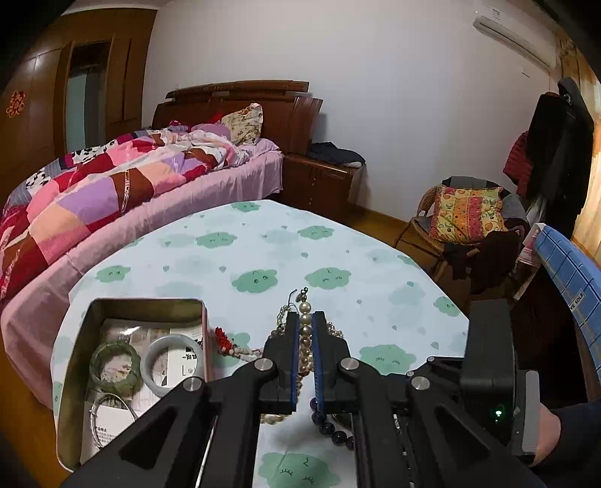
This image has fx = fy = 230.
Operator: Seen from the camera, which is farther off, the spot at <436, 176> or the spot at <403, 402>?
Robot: the spot at <436, 176>
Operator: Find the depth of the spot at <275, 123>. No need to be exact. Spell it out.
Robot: one hundred fifty-seven centimetres
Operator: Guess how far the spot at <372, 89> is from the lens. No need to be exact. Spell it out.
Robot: one hundred thirty-eight centimetres
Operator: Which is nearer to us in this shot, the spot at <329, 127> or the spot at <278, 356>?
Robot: the spot at <278, 356>
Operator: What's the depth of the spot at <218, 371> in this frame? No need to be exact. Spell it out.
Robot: twenty-one centimetres
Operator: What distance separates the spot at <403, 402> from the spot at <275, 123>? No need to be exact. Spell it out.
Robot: one hundred eighty-nine centimetres
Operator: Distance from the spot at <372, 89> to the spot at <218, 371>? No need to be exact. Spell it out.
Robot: one hundred ninety-four centimetres
